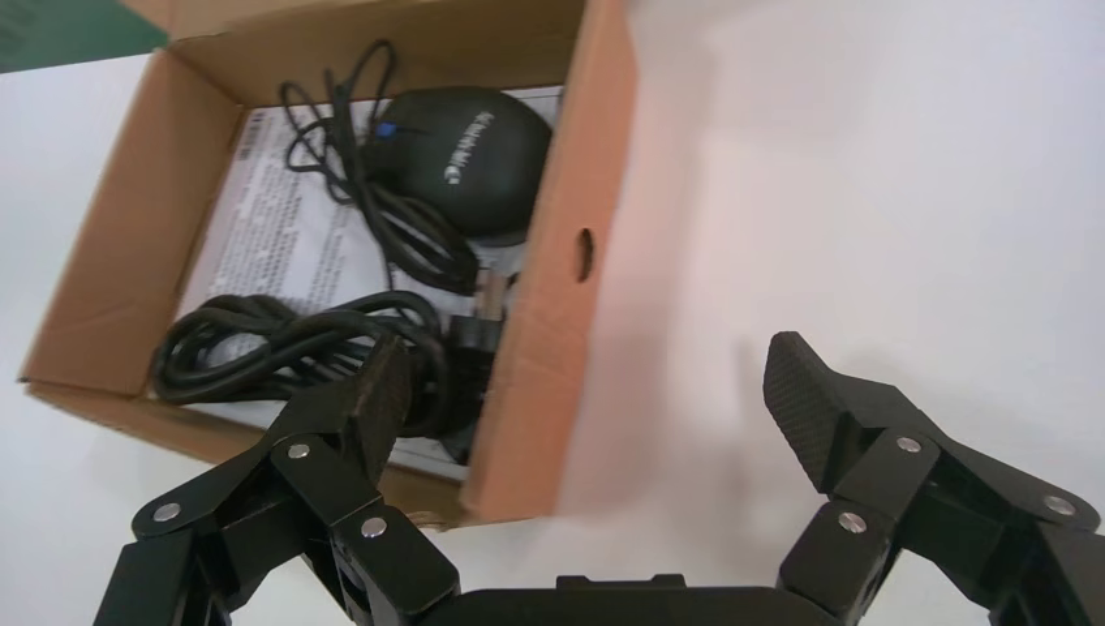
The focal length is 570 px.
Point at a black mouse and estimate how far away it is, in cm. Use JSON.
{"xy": [458, 144], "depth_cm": 20.5}
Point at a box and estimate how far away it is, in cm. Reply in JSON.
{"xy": [246, 44], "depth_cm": 26.4}
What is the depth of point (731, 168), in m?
0.206
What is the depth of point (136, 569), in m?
0.076
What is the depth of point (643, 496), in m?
0.192
